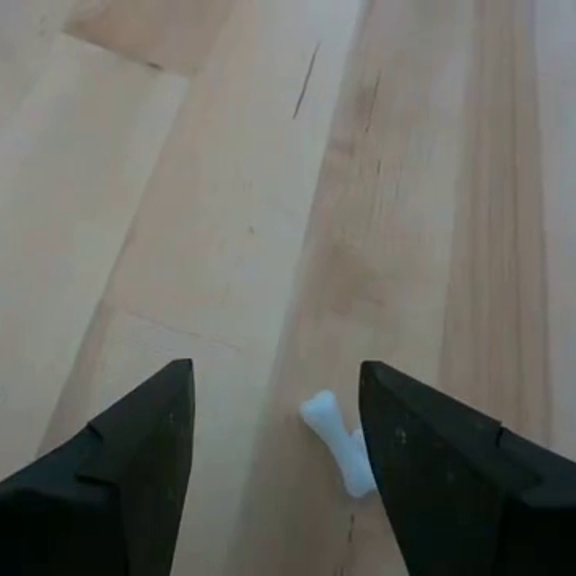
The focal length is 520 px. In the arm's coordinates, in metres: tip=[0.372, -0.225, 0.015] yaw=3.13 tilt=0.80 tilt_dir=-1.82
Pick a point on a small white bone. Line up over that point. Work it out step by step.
Small white bone: pixel (320, 410)
Going straight down, the gripper lands at: (255, 401)
Gap right in the image ≈ 0.016 m
Gap up in the image ≈ -0.001 m
Image right, in the arm's axes = (cos(yaw), sin(yaw)) = (cos(3.13), sin(3.13)) = (-1.000, 0.012)
Image up, in the arm's axes = (-sin(yaw), cos(yaw)) = (-0.012, -1.000)
Move = gap right · image right + gap up · image up = 0.016 · (-1.000, 0.012) + (-0.001) · (-0.012, -1.000) = (-0.016, 0.001) m
Target = tip + move = (0.372, -0.225) + (-0.016, 0.001) = (0.356, -0.224) m
Length of the move = √((-0.016)² + 0.001²) = 0.016 m
Lined up before the move (within 0.02 m)? 0.016 < 0.02, so yes
